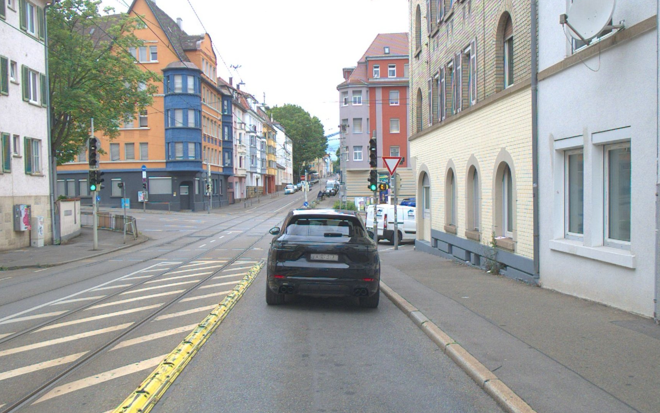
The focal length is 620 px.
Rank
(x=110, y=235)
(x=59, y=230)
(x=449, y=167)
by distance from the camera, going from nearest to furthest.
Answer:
(x=449, y=167) → (x=59, y=230) → (x=110, y=235)

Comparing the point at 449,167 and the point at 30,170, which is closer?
the point at 449,167

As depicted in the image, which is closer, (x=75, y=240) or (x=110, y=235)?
(x=75, y=240)

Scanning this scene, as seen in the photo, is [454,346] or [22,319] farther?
[22,319]

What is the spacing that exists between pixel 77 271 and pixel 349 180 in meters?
62.4

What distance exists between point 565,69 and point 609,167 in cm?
199

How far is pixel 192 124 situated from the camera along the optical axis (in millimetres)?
65952

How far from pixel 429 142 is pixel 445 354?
54.1 ft

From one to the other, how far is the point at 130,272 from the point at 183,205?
51850mm

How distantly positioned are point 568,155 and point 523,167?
1.83 metres

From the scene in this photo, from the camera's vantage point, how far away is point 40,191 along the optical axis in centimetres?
2782

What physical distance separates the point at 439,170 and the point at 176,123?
4886cm

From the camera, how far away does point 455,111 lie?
63.8 feet

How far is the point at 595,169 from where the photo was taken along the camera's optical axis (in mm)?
9918

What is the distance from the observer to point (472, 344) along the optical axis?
24.1 feet

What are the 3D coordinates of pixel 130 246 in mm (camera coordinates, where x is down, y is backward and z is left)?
(1692, -27845, 8979)

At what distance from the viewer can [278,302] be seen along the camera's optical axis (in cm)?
1055

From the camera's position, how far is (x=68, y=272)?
17309 mm

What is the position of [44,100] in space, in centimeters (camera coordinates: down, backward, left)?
(-462, -2825, 1302)

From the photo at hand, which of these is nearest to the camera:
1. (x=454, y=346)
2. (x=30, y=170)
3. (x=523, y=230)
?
(x=454, y=346)

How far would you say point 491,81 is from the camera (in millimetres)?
15476

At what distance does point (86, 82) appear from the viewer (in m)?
33.8

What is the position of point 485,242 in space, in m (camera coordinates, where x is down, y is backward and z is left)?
(0.87, -15.75, -3.93)
